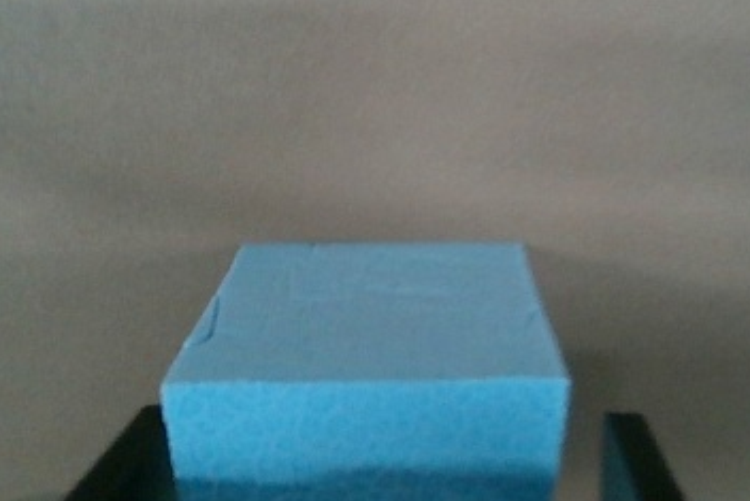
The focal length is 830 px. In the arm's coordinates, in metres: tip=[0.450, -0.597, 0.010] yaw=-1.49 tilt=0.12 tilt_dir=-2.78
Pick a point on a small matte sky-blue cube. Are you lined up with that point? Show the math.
Small matte sky-blue cube: pixel (369, 461)
Where the gripper would land: (393, 470)
Gap right in the image ≈ -0.001 m
Gap up in the image ≈ 0.026 m
Image right, in the arm's axes = (cos(yaw), sin(yaw)) = (cos(-1.49), sin(-1.49)) = (0.081, -0.997)
Image up, in the arm's axes = (-sin(yaw), cos(yaw)) = (0.997, 0.081)
Move = gap right · image right + gap up · image up = -0.001 · (0.081, -0.997) + 0.026 · (0.997, 0.081) = (0.026, 0.003) m
New position = tip + move = (0.450, -0.597) + (0.026, 0.003) = (0.476, -0.594) m
Length of the move = √(0.026² + 0.003²) = 0.026 m
Lined up (within 0.02 m)? 0.026 ≥ 0.02, so no
